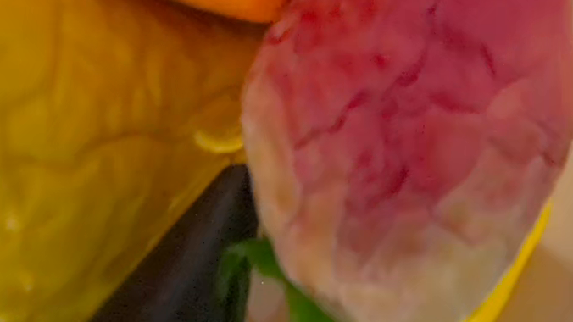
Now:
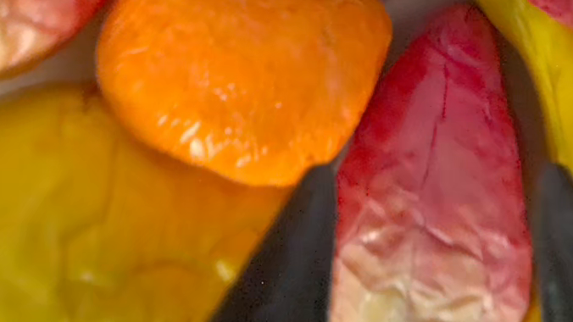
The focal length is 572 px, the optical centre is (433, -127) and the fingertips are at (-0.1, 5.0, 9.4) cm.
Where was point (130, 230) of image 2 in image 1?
[86, 99]
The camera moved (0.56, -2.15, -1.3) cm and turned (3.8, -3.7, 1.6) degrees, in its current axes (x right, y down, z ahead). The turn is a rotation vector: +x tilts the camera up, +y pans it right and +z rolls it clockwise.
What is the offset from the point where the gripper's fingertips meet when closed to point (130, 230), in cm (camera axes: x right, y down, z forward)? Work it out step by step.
Match in image 1: (86, 99)
Lens distortion: small, but non-square pixels can throw off triangulation
Depth ≈ 9.5 cm
Right of the camera ≈ -5.1 cm
Down from the camera ≈ 5.6 cm
Offset = (right, down, depth) − fingertips = (-5.1, 5.6, 9.5) − (-0.1, 5.0, 9.4) = (-5.0, 0.6, 0.1) cm
Between the fingers? maybe
